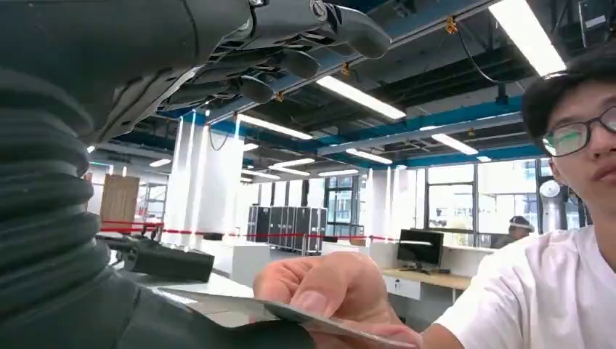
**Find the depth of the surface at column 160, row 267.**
Around 47.5 cm.

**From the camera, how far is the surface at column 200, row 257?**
52.1 cm from the camera.

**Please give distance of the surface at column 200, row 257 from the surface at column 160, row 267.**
It's about 6.5 cm.

